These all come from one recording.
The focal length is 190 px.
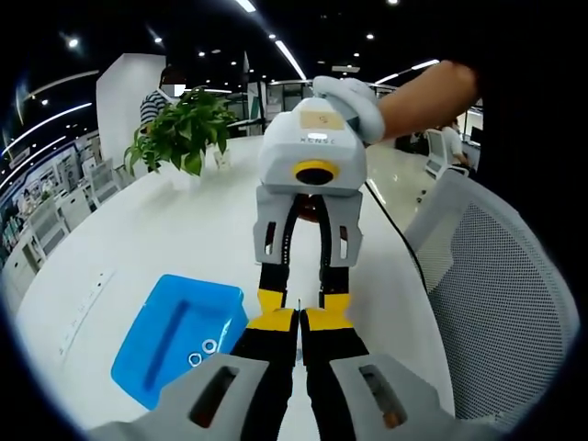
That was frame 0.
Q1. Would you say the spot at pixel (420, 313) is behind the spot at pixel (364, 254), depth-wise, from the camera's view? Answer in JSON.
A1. {"answer": false}

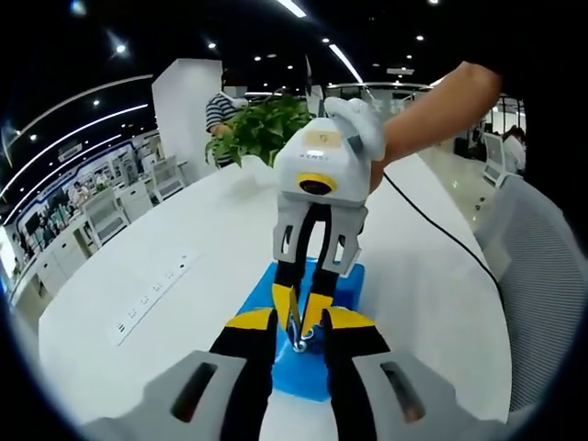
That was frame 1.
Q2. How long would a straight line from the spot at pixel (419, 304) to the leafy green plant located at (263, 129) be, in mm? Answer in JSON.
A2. {"answer_mm": 573}

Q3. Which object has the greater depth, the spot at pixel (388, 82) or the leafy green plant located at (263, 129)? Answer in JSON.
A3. {"answer": "spot at pixel (388, 82)"}

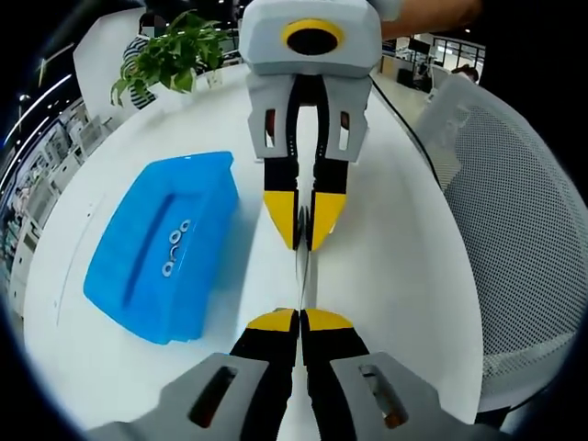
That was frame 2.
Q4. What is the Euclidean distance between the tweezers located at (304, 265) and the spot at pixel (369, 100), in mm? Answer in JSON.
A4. {"answer_mm": 442}

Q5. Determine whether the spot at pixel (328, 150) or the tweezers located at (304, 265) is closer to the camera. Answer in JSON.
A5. {"answer": "spot at pixel (328, 150)"}

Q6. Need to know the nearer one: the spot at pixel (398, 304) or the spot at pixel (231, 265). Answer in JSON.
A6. {"answer": "spot at pixel (398, 304)"}

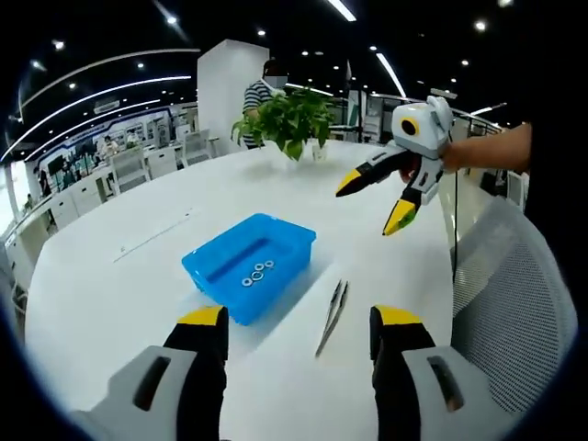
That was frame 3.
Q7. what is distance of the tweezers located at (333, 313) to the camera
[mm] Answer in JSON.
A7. {"answer_mm": 224}

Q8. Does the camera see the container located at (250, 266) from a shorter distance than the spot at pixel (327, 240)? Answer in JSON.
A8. {"answer": true}

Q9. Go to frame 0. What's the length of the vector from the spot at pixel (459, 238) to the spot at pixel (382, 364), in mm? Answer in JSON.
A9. {"answer_mm": 291}

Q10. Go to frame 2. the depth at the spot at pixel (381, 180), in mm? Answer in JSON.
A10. {"answer_mm": 208}

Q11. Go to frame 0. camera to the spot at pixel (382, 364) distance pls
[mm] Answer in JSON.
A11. {"answer_mm": 48}

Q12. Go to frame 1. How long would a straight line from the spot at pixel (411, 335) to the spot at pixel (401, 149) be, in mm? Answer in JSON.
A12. {"answer_mm": 224}

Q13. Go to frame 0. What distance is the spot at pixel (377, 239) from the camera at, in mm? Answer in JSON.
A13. {"answer_mm": 335}

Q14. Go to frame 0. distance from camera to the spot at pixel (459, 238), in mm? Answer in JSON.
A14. {"answer_mm": 227}

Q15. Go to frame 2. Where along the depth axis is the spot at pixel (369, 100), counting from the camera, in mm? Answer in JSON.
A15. {"answer_mm": 387}

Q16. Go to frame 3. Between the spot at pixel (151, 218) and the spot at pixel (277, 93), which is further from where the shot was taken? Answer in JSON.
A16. {"answer": "spot at pixel (277, 93)"}

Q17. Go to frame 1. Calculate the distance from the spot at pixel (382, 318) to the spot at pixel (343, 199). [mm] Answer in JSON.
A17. {"answer_mm": 166}

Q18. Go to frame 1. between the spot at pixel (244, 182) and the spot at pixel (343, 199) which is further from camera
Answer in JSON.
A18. {"answer": "spot at pixel (244, 182)"}

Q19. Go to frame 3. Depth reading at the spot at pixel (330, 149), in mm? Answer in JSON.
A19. {"answer_mm": 1265}

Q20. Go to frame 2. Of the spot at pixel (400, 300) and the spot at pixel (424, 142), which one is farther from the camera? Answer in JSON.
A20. {"answer": "spot at pixel (424, 142)"}

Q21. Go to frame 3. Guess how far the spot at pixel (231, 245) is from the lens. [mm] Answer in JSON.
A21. {"answer_mm": 301}

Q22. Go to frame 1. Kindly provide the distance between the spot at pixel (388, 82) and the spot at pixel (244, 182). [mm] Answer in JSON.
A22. {"answer_mm": 5963}

